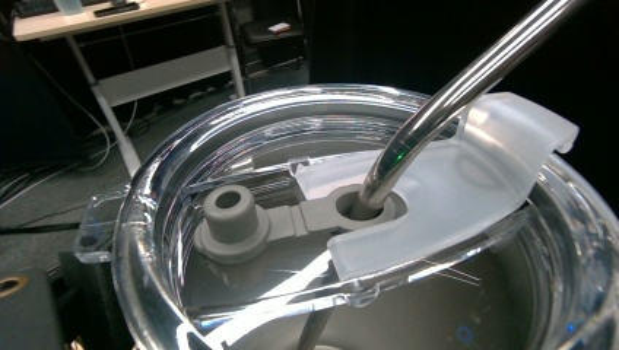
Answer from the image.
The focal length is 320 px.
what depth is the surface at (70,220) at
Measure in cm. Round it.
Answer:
140
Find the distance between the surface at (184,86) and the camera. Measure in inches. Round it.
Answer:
83
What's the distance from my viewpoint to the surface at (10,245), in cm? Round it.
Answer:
131
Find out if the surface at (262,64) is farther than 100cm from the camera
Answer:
Yes.
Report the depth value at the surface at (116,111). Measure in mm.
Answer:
1818
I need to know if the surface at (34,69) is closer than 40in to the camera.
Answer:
No.
